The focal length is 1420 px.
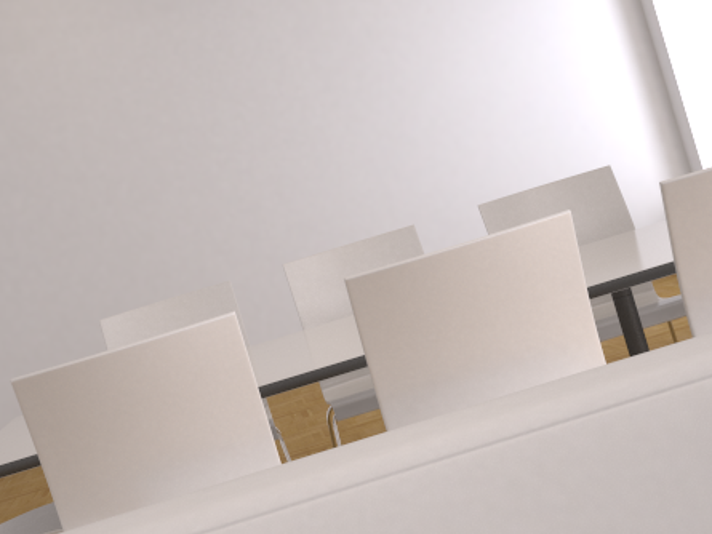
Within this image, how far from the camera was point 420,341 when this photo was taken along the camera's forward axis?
9.54 ft

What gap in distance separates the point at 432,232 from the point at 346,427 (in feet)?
8.52

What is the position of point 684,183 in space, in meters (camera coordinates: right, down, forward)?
(0.65, -0.17, 2.91)

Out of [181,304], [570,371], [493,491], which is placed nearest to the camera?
[493,491]

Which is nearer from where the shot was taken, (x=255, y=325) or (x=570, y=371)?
(x=570, y=371)

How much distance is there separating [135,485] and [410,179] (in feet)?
21.6

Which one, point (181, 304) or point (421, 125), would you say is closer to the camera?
point (181, 304)

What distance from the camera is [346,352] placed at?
136 inches

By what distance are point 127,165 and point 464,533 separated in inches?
321

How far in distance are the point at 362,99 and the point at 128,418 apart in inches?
261

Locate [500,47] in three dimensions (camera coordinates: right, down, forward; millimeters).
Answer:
(927, -1432, 9385)

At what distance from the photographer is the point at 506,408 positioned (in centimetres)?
128

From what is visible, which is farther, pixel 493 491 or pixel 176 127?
pixel 176 127

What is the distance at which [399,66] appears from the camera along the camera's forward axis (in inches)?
367

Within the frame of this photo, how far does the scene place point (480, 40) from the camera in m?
9.37

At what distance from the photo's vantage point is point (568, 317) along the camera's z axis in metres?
2.96

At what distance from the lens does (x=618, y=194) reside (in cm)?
496

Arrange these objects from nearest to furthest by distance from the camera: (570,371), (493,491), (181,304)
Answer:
1. (493,491)
2. (570,371)
3. (181,304)

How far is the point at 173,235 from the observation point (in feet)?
30.2

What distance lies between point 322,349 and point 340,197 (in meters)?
5.64

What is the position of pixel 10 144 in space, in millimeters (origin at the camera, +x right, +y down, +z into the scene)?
(-2249, -799, 9074)

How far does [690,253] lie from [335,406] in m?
1.69

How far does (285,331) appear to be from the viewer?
9276 mm
